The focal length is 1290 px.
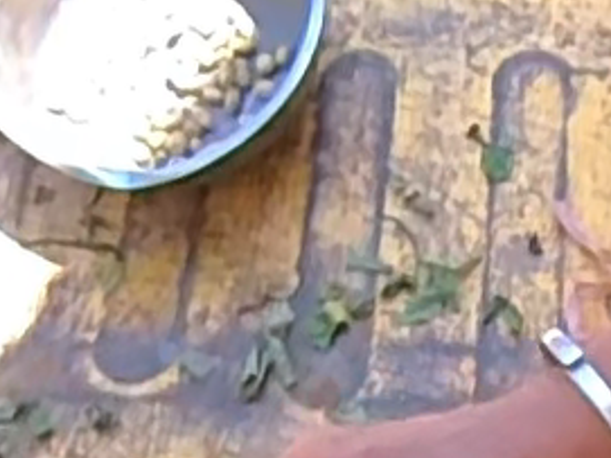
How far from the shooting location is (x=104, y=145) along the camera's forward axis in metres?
0.946

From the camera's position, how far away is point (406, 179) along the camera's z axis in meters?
0.899

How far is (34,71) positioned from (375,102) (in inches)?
9.55

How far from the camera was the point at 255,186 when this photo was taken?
3.036ft

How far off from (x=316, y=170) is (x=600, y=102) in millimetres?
205

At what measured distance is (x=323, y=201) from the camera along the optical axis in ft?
2.995

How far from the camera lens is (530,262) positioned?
2.786ft

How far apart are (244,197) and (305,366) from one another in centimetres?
13.9

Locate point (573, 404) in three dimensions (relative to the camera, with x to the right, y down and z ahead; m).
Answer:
(0.075, 0.050, 0.361)

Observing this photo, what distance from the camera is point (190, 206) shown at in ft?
3.053

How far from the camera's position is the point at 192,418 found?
0.854m

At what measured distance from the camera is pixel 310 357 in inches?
33.48

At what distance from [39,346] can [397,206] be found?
248 mm

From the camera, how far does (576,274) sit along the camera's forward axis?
0.832 metres

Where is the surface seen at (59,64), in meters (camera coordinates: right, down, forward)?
(-0.171, -0.118, 0.985)

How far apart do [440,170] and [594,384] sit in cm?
54.2

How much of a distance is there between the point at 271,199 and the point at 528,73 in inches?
7.89

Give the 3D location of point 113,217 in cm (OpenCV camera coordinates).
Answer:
(-12.7, -0.8, 93.6)
